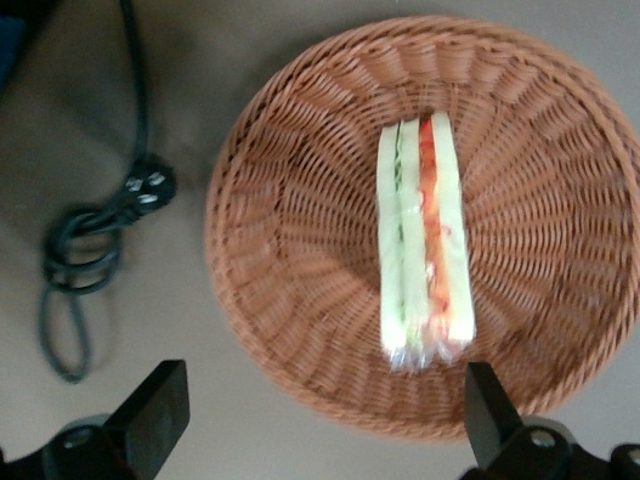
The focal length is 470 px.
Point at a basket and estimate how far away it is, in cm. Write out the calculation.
Pixel: (266, 284)
Edge pixels: (392, 436), (472, 20)
Size in the image = √((472 − 392)² + (436 − 20)²) = 424 px
True size ≈ 29.0 cm
Depth = focal length × true size ÷ size in the image = 470 × 29.0 ÷ 424 = 32.1 cm
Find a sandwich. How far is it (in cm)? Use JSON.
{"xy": [423, 240], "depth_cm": 26.6}
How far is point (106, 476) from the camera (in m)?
0.088
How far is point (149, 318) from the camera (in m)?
0.403
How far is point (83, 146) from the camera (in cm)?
36.5
